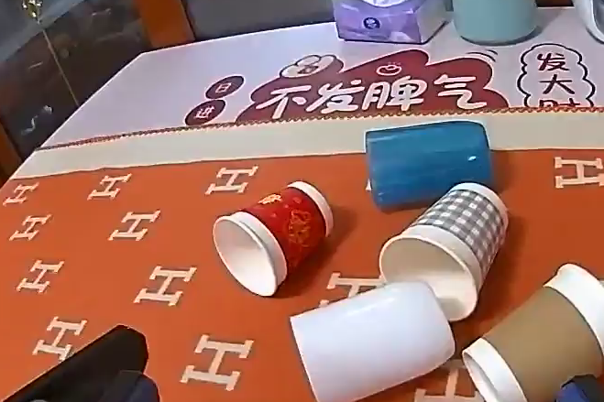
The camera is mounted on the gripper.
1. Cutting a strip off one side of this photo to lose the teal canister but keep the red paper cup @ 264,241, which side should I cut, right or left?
right
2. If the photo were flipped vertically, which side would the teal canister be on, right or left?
right
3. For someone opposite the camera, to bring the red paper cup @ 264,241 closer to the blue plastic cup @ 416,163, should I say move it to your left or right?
left
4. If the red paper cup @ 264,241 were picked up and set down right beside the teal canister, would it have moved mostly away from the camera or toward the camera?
away from the camera
